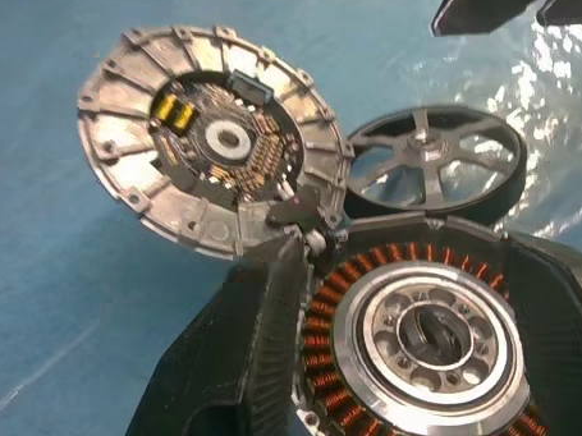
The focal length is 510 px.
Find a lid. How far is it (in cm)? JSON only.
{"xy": [205, 131], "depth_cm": 16.8}
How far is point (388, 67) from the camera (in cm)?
33.6
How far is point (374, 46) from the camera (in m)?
0.357
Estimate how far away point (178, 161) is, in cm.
15.8
